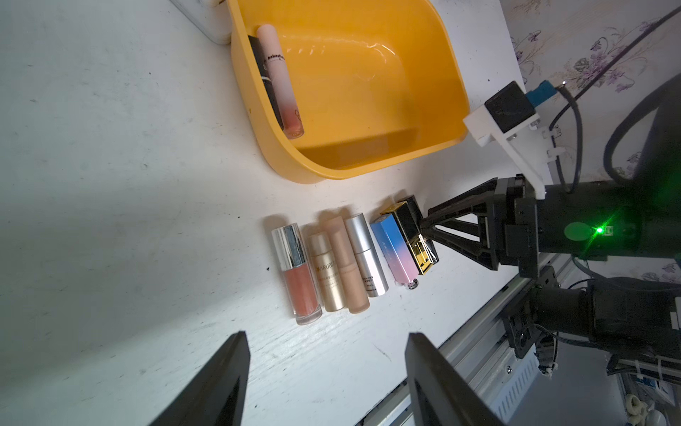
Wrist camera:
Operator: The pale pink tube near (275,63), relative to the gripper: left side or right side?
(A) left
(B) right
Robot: (A)
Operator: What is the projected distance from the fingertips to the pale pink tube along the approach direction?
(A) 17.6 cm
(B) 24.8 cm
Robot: (A)
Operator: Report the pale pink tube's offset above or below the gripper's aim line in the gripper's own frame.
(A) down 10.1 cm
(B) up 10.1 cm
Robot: (B)
